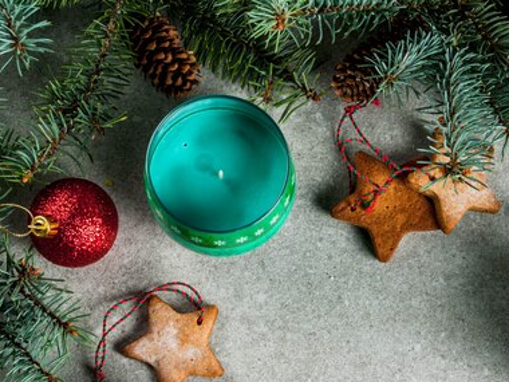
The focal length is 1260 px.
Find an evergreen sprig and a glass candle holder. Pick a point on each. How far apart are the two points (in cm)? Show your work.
Evergreen sprig: at (461, 117), depth: about 76.3 cm
Glass candle holder: at (220, 176), depth: about 79.6 cm
Offset in the image plane: about 15.3 cm
Depth offset = 79.6 - 76.3 = 3.3 cm
Straight-line distance = sqrt(offset in the image plane^2 + depth offset^2) = sqrt(15.3^2 + 3.3^2) = 15.7 cm
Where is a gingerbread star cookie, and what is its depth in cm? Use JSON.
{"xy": [385, 208], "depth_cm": 85.4}
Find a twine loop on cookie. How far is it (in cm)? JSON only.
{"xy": [125, 316], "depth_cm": 85.0}
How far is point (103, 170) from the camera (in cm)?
85.9
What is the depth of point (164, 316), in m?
0.842
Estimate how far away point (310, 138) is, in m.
0.865
